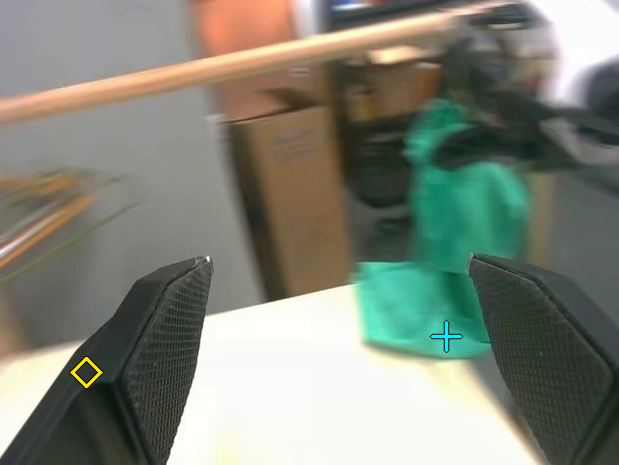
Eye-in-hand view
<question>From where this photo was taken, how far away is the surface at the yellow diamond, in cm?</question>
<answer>5.8 centimeters</answer>
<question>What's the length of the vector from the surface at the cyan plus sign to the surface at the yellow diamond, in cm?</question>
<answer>38.9 centimeters</answer>
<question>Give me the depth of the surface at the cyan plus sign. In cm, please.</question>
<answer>39.5 centimeters</answer>
